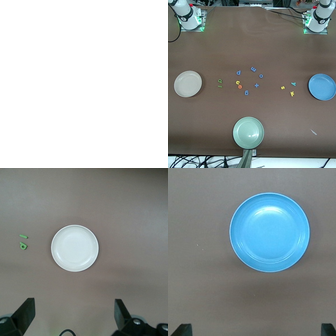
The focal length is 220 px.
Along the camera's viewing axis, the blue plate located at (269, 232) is 555 millimeters out.
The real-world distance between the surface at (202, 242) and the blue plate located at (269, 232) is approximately 180 millimeters.
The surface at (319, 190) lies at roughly 527 millimeters from the camera.
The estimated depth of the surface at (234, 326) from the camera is 626 millimeters.
